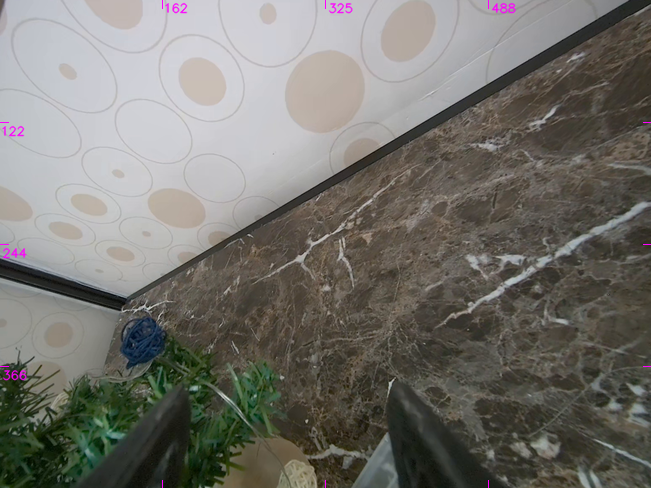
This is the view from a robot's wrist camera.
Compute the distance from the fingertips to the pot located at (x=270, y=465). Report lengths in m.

Close to 0.222 m.

